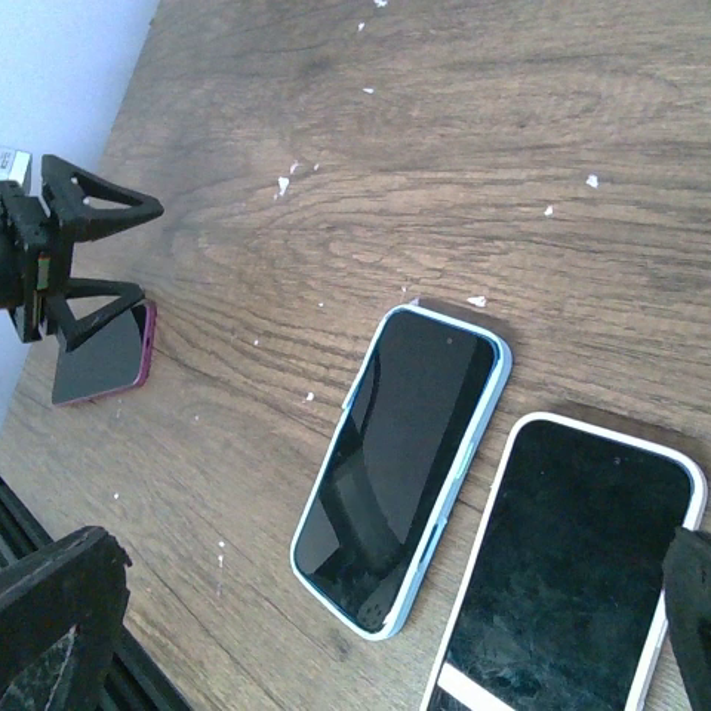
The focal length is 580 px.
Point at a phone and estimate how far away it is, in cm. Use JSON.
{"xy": [419, 403], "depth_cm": 27.4}
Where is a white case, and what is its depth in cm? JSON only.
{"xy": [436, 525], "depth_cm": 25.5}
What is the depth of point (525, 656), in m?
0.22
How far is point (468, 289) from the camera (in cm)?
28.9
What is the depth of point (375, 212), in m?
0.34
